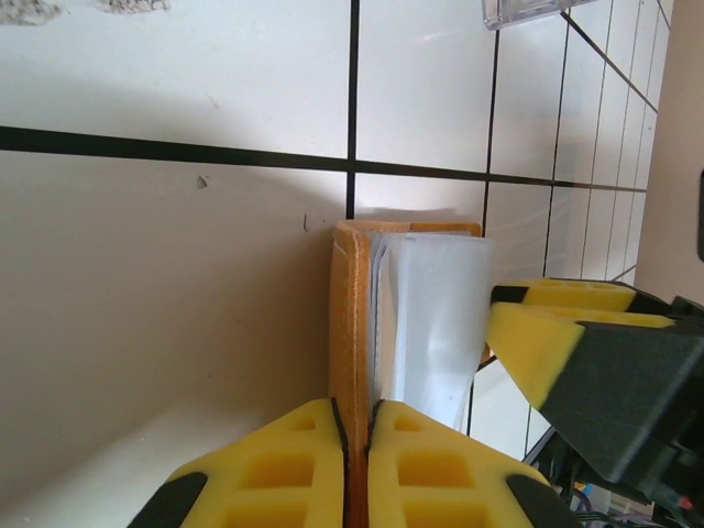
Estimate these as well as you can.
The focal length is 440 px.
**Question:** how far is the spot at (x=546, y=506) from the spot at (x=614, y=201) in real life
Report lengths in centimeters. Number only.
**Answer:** 45.7

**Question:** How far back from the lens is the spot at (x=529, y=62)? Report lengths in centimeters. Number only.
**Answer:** 23.2

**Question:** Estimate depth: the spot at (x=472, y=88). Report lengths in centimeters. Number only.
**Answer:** 18.9

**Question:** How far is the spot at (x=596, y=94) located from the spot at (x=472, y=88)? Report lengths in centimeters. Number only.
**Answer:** 21.1

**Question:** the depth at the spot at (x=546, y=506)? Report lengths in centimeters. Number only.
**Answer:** 5.5

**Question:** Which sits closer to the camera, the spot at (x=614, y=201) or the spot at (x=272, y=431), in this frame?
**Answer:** spot at (x=272, y=431)

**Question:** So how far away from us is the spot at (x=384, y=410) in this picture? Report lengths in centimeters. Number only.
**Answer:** 8.4

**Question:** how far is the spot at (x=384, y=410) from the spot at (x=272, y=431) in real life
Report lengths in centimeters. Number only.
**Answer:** 2.2

